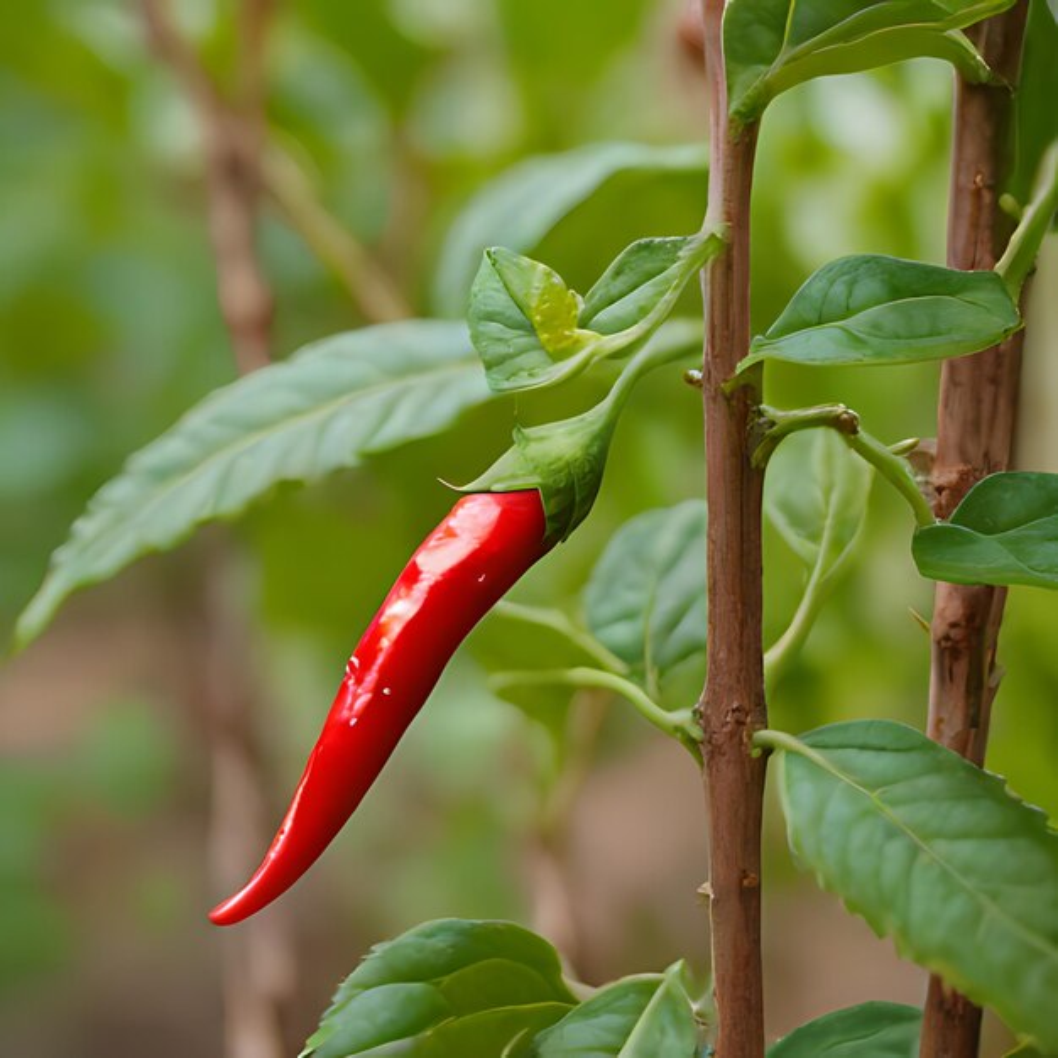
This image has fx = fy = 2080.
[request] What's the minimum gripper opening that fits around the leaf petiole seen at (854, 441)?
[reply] 4 mm or so.
